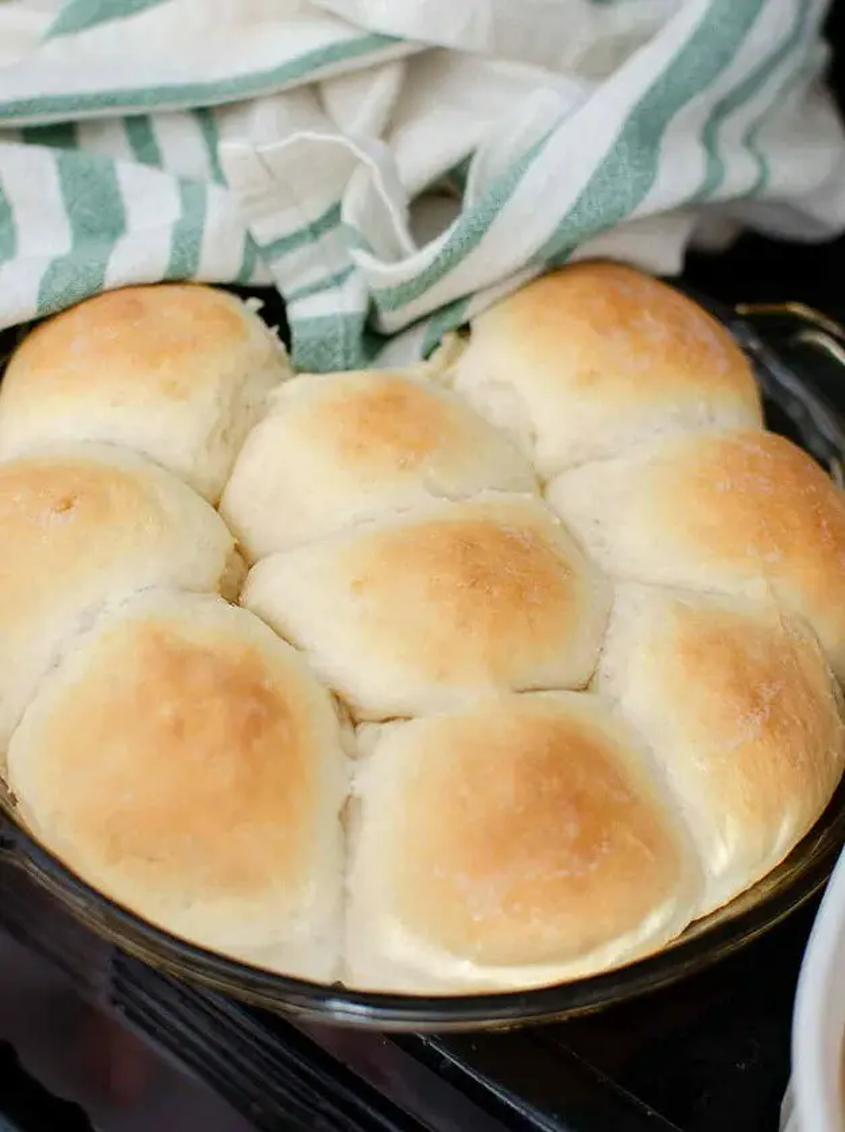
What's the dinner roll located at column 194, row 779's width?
68 mm
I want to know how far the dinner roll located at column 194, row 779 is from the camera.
396 mm
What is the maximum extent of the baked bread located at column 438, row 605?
86 mm
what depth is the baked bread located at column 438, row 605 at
424 mm
